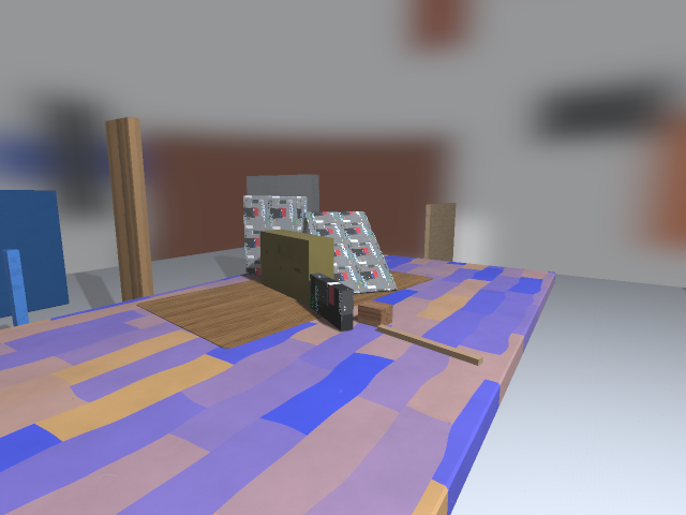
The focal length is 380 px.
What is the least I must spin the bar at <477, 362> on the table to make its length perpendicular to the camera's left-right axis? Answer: 44°
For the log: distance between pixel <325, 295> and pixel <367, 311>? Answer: 2.5 inches
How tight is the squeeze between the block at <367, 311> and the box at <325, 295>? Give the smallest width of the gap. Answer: 0.8 inches
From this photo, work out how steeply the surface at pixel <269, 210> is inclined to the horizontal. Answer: 90°
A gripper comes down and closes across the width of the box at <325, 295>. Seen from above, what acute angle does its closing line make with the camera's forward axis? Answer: 65°
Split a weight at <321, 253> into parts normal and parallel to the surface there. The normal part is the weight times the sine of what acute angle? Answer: 0°
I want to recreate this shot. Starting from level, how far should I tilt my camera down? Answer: 10°
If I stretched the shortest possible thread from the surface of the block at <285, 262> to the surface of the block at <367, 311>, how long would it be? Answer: 3.8 inches
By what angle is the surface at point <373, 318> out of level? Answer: 90°
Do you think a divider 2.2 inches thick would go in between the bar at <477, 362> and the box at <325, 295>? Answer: no
